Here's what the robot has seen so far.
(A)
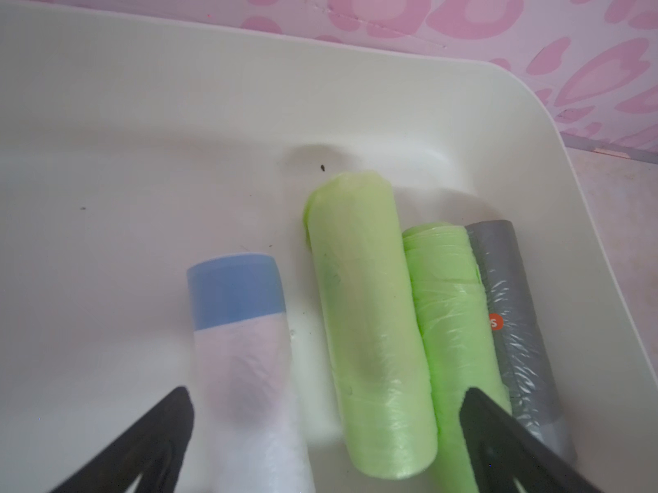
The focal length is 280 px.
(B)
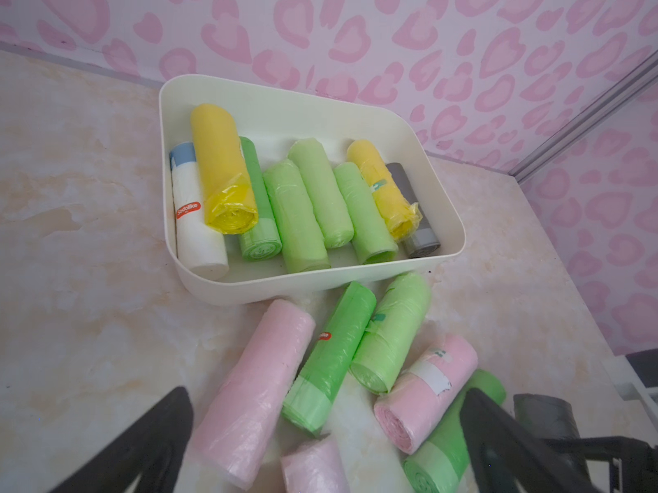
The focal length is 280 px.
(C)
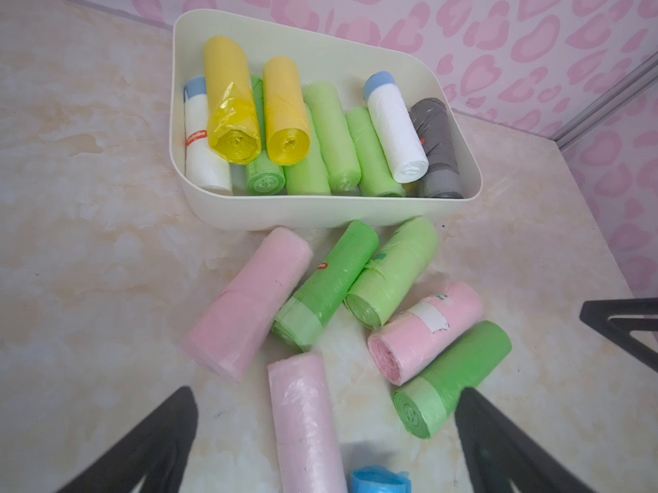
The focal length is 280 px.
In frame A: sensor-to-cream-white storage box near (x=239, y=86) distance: 14.2 cm.
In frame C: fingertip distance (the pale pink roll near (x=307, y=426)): 14.1 cm.
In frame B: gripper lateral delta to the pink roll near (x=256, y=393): Left: 5.6 cm.
